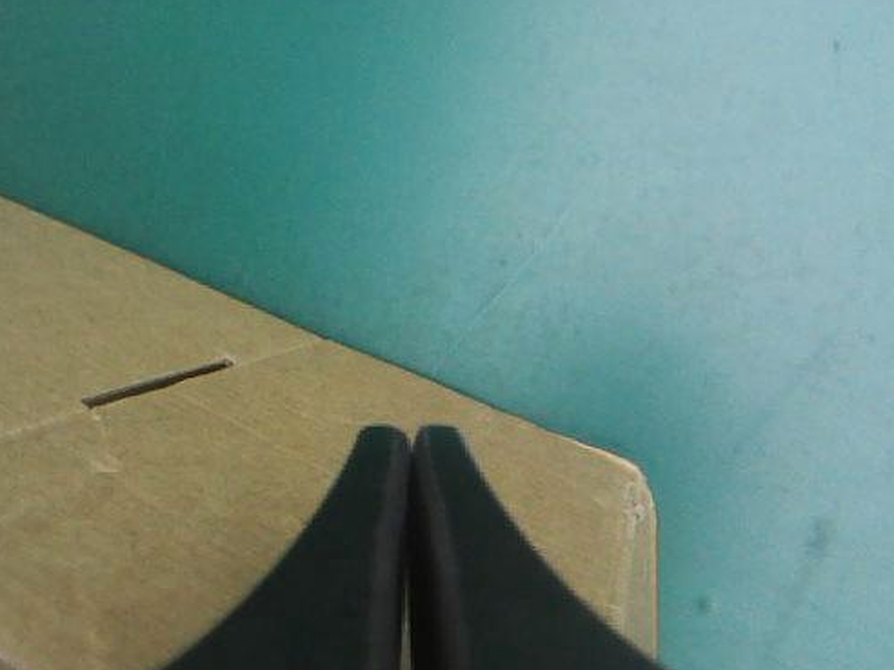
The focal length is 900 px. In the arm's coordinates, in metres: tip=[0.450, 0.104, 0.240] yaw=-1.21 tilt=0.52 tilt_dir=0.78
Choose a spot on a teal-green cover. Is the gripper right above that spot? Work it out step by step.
Teal-green cover: at (605, 144)
Going straight down, the gripper lands at: (516, 419)
Error right in the image ≈ 0.027 m
Error up in the image ≈ 0.085 m
Image right, in the arm's axes = (cos(yaw), sin(yaw)) = (cos(-1.21), sin(-1.21)) = (0.353, -0.936)
Image up, in the arm's axes = (-sin(yaw), cos(yaw)) = (0.936, 0.353)
Move = error right * image right + error up * image up = 0.027 * (0.353, -0.936) + 0.085 * (0.936, 0.353) = (0.089, 0.005) m
New position = tip + move = (0.450, 0.104) + (0.089, 0.005) = (0.539, 0.109) m
Length of the move = sqrt(0.089^2 + 0.005^2) = 0.089 m
Lined up (within 0.02 m)? 0.089 >= 0.02, so no
